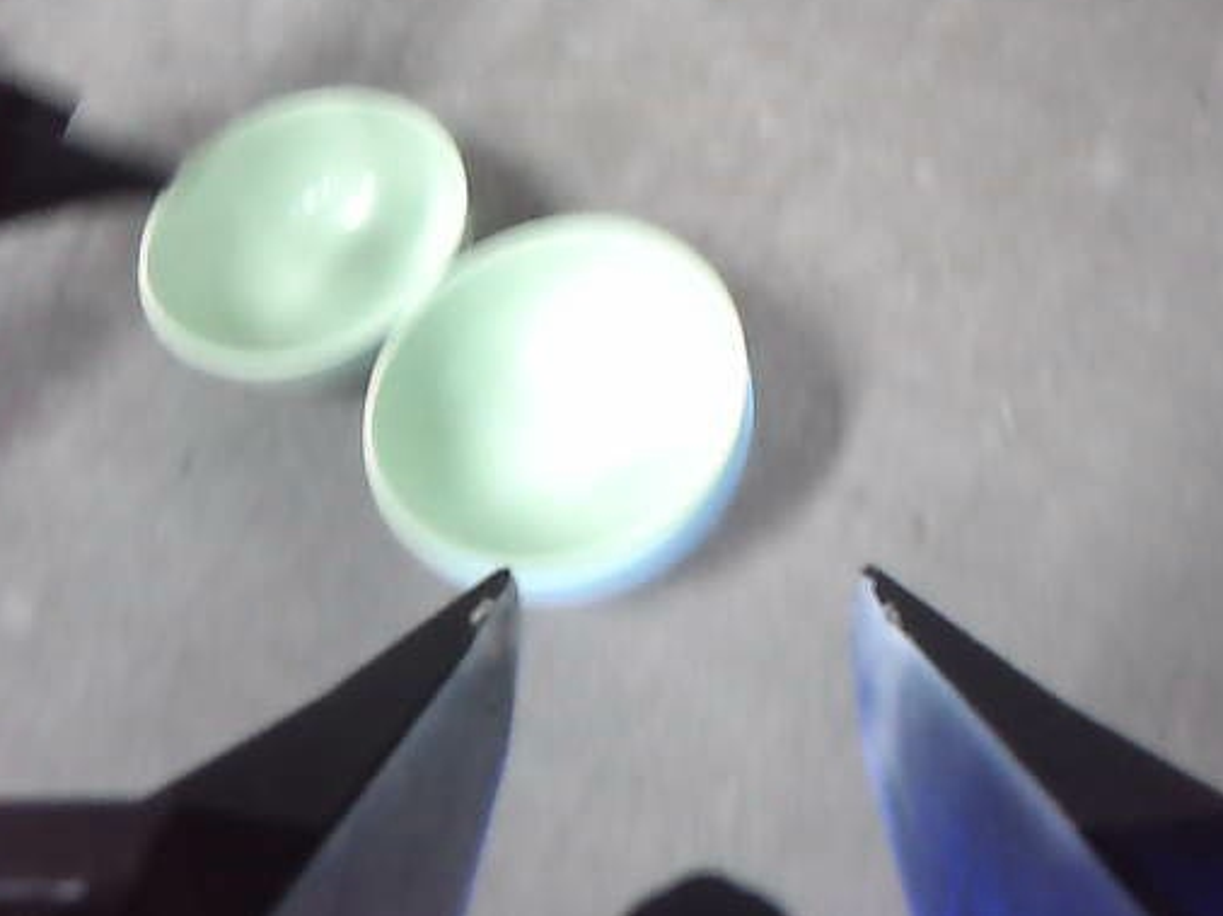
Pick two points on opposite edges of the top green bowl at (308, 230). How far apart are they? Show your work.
Physical span: about 13.8 cm
Edges: (187, 358), (416, 110)
Span in the image = sqrt((416 - 187)^2 + (358 - 110)^2) = 338 px
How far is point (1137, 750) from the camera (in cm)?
9.1
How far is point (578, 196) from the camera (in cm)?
49.6
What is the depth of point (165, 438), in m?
0.468
